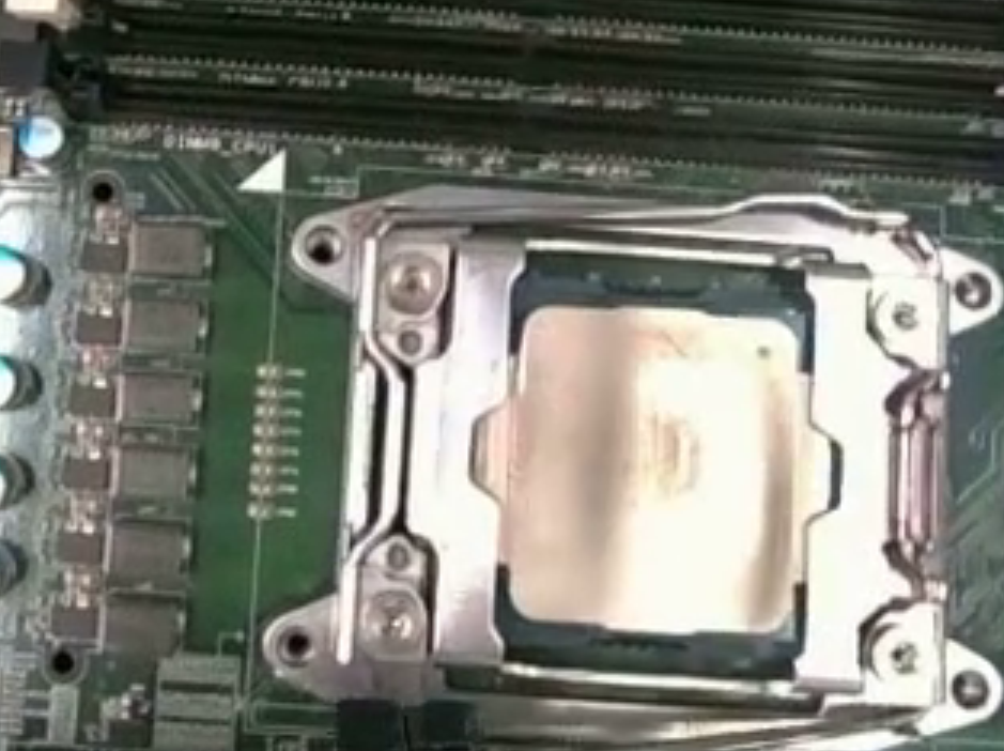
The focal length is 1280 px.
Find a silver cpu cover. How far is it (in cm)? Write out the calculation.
Position in the image: (643, 470)
Edges: (346, 458), (942, 475)
Size in the image = sqrt((942 - 346)^2 + (475 - 458)^2) = 596 px
Actual size: about 8.3 cm
Depth = focal length * actual size / size in the image = 1280 * 8.3 / 596 = 17.8 cm
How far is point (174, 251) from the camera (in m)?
0.175
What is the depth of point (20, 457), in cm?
17.8
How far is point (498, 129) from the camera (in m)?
0.184
